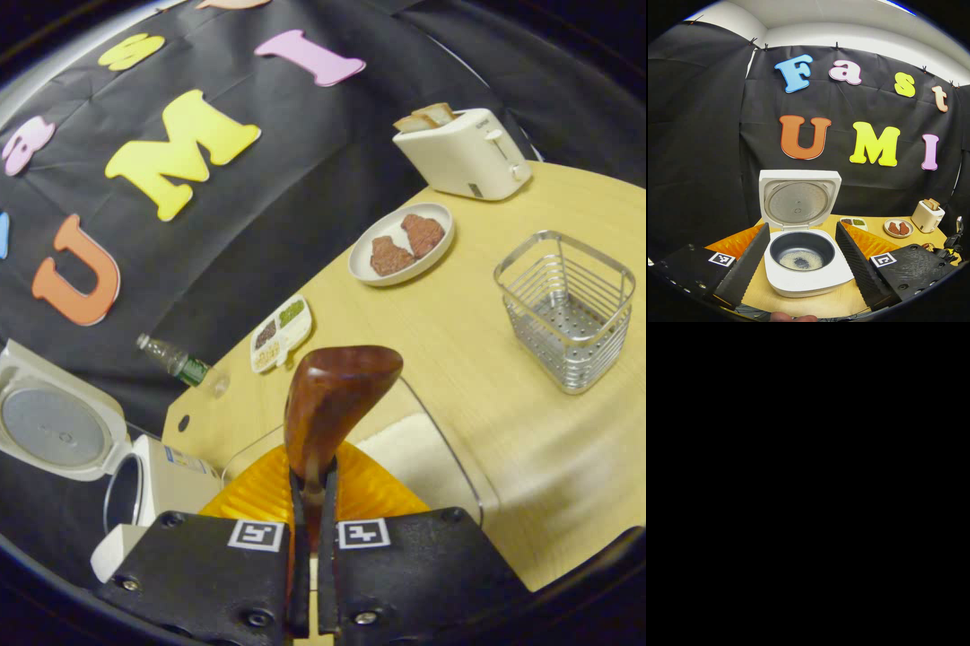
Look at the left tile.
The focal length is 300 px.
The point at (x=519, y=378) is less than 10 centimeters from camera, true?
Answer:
No.
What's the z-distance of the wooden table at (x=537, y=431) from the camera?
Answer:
17.6 centimeters.
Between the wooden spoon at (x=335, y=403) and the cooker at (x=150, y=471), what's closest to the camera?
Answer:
The wooden spoon.
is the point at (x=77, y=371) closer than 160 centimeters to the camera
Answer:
Yes.
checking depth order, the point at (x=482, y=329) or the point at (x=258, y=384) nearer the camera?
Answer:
The point at (x=482, y=329).
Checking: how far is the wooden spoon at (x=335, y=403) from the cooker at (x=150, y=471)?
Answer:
30.3 centimeters.
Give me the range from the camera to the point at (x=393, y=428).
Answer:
28.3 centimeters.
